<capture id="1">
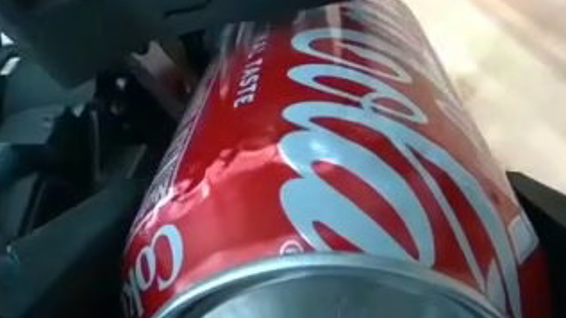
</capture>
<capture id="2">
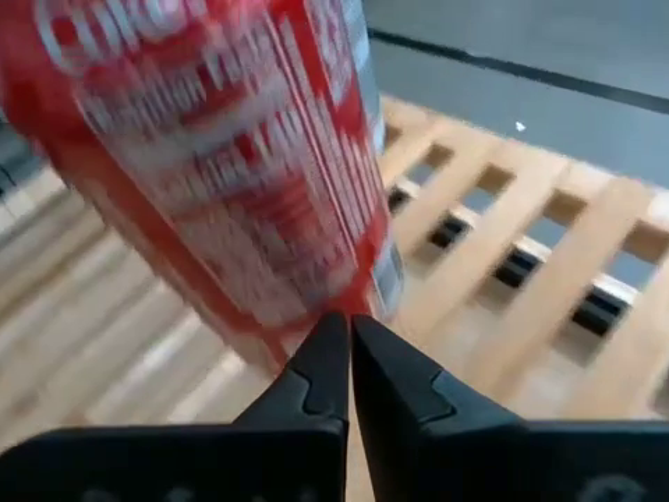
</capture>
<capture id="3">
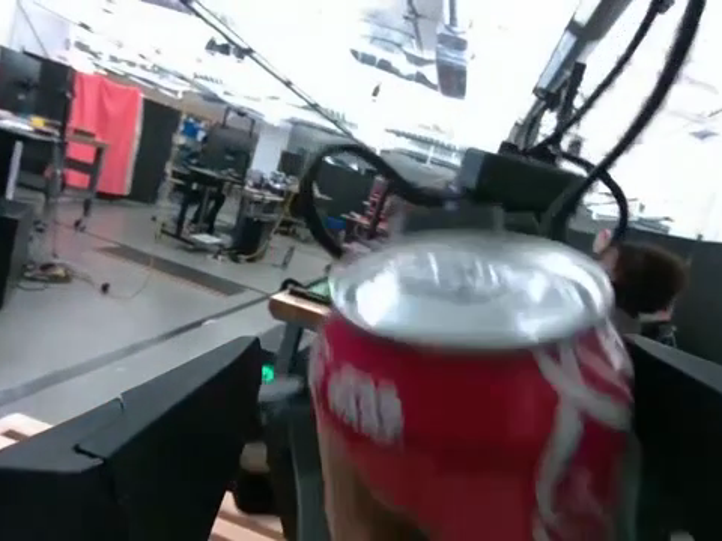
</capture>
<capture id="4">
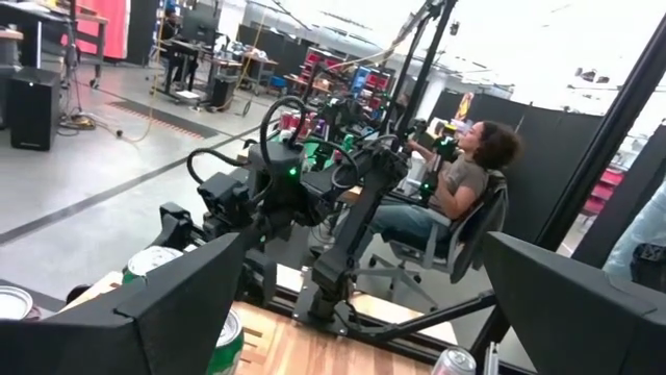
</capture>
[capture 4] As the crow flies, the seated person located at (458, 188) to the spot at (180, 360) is 195 cm.
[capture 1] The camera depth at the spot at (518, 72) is 37 cm.
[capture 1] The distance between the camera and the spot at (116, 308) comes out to 9 cm.
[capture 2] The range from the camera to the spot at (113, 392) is 16 cm.
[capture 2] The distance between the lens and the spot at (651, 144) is 143 cm.
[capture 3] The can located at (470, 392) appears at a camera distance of 8 cm.
